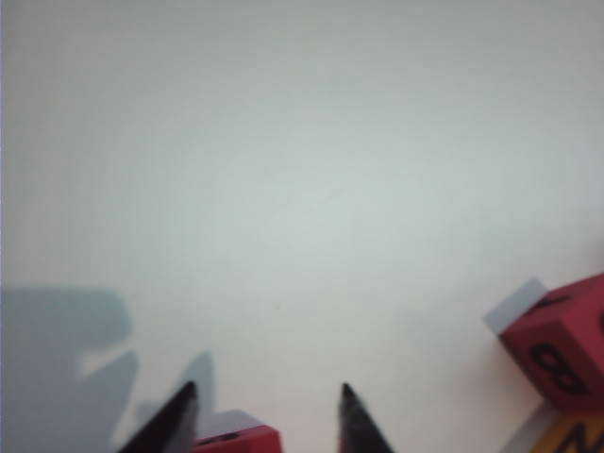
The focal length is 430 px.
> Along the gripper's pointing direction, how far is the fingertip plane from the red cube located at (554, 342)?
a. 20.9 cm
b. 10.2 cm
b
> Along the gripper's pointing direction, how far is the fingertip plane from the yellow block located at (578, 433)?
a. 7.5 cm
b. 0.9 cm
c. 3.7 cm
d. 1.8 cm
a
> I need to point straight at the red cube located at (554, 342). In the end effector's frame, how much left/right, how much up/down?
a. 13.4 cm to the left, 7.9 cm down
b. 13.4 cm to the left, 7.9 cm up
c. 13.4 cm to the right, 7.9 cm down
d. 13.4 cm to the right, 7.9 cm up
c
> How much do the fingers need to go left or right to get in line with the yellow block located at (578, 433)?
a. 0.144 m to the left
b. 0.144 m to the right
b
